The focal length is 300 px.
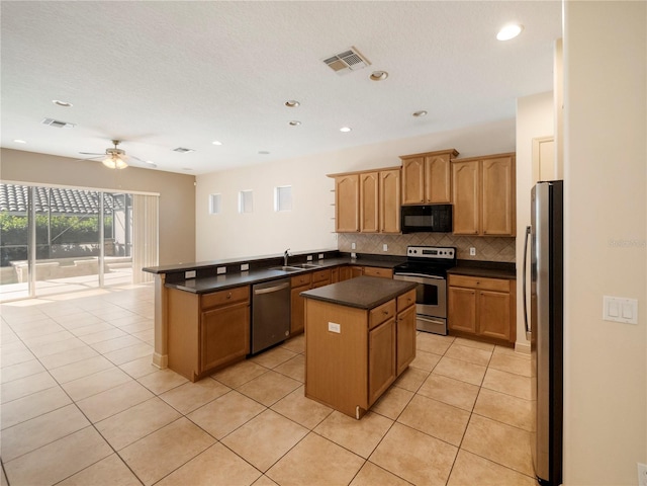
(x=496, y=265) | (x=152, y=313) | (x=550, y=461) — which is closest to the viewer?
(x=550, y=461)

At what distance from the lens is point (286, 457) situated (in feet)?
6.41

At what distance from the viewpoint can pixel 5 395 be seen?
2693mm

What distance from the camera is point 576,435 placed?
1.44 meters

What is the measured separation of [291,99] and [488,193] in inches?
110

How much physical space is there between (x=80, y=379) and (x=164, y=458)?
1737mm

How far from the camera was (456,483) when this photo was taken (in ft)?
5.74

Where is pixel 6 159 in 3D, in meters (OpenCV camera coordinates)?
(-5.93, -1.56, 5.59)

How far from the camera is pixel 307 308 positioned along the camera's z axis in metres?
2.60

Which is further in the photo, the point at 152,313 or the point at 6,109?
the point at 152,313

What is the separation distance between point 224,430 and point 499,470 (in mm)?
1856

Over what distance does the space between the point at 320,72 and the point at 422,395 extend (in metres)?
3.16

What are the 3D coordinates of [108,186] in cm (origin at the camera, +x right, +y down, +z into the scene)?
(-498, -130, 692)

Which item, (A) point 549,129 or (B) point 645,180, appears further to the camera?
(A) point 549,129

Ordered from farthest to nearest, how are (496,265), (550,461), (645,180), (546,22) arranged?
(496,265) > (546,22) > (550,461) > (645,180)

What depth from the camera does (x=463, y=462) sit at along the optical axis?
75.2 inches

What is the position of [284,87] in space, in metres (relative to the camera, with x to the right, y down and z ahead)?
(-0.42, -1.68, 3.23)

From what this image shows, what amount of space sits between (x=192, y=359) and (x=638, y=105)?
3580 mm

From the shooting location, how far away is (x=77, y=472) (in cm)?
184

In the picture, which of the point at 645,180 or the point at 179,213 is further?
the point at 179,213

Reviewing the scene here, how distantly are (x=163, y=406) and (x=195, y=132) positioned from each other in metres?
3.92

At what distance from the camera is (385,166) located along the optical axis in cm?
536

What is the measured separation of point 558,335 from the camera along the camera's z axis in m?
1.64
